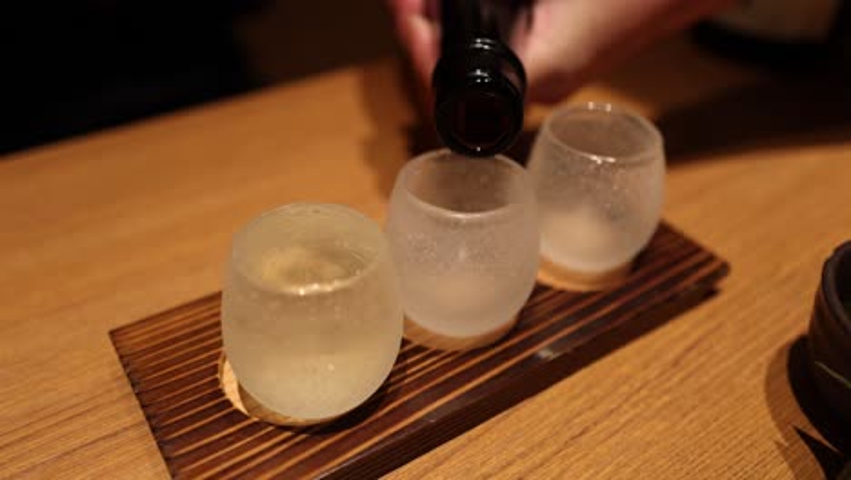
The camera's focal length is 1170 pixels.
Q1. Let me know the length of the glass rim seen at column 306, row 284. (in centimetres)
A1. around 4.5 centimetres

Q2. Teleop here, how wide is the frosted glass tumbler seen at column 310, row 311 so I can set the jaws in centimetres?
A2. around 5.3 centimetres

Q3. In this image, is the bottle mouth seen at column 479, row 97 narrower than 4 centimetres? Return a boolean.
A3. true

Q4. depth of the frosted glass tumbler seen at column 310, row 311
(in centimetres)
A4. around 33.4 centimetres

